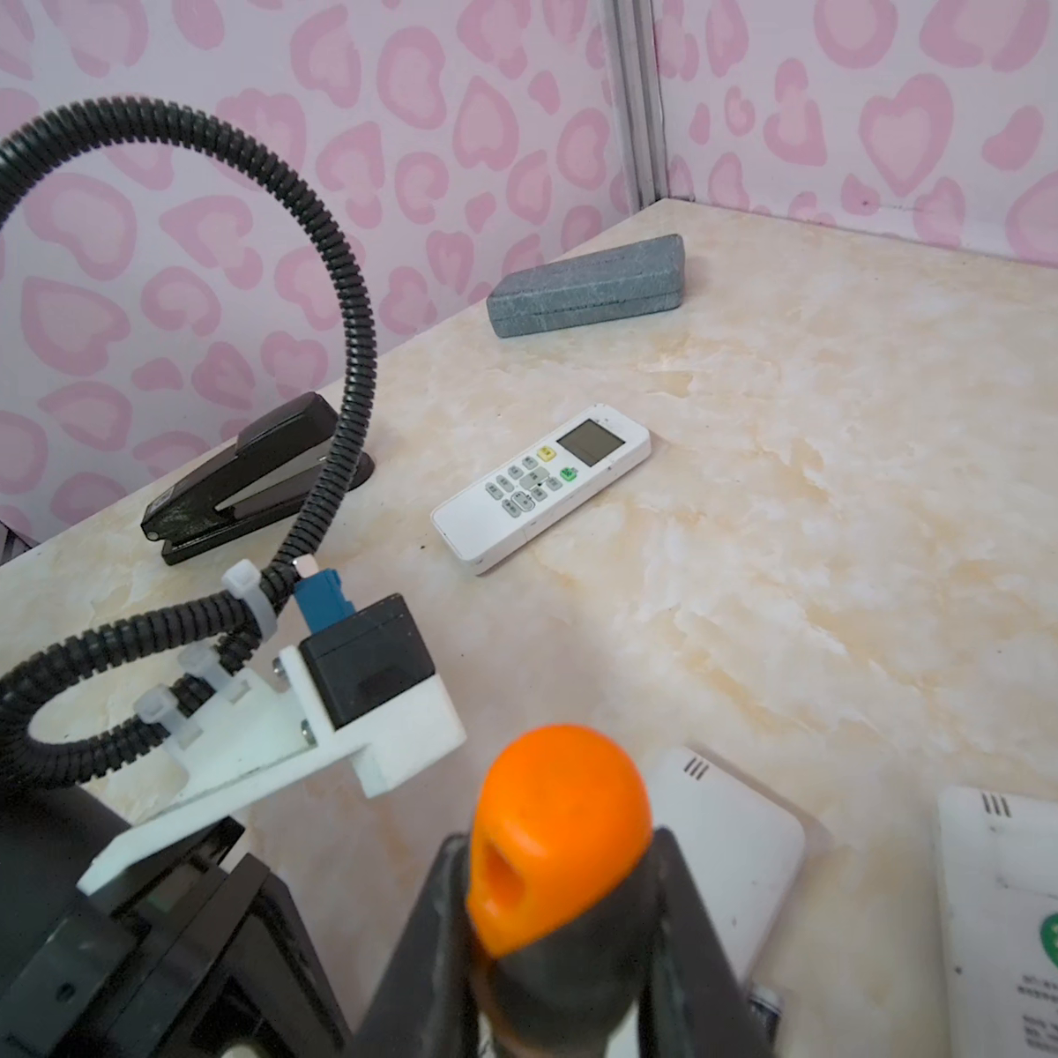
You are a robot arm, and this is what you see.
1. Can you work out the 3D position of the black stapler relative to the camera? Please use x right, y down, z forward and give the numbers in centimeters.
(-23.3, -1.2, 40.1)
